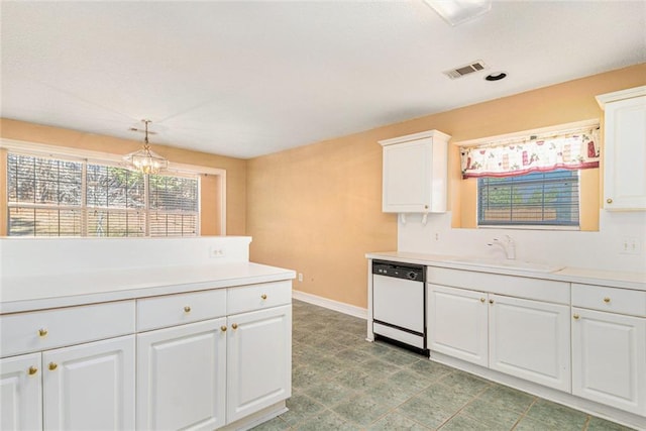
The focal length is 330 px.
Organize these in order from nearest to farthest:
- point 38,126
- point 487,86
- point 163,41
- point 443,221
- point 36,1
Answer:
point 36,1 → point 163,41 → point 487,86 → point 443,221 → point 38,126

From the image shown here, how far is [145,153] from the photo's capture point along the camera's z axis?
12.1ft

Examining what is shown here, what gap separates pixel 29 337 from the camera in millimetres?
1312

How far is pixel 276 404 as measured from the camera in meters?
2.12

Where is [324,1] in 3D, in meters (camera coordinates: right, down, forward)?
(0.01, -1.16, 1.80)

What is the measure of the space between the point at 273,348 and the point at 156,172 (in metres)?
2.75

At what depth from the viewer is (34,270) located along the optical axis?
1793 millimetres

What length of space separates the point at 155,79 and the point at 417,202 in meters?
2.67

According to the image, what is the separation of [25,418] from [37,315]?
0.40 m

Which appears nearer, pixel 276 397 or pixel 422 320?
pixel 276 397

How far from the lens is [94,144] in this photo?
461 centimetres

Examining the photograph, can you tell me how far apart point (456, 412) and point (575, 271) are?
137 cm

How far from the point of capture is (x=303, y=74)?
2.69 m

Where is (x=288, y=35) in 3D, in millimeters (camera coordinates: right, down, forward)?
(-224, -1154, 2125)

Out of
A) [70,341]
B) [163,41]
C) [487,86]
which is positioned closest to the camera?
[70,341]

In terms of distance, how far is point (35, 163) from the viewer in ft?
14.1

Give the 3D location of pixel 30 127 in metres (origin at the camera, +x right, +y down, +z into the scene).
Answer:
(-3.64, -1.09, 4.12)

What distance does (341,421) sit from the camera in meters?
2.08

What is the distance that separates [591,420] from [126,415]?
2708mm

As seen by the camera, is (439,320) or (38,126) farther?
(38,126)

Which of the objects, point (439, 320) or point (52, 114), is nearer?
point (439, 320)

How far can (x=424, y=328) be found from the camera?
3027 millimetres

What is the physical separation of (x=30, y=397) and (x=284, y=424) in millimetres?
1301
